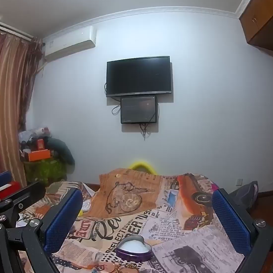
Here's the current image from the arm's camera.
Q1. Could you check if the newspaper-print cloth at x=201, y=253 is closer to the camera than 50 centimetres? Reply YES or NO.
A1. YES.

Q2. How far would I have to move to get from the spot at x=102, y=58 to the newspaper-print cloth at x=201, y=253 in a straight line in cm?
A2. I get 206.7 centimetres.

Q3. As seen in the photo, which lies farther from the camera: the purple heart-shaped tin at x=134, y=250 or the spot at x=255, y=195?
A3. the spot at x=255, y=195

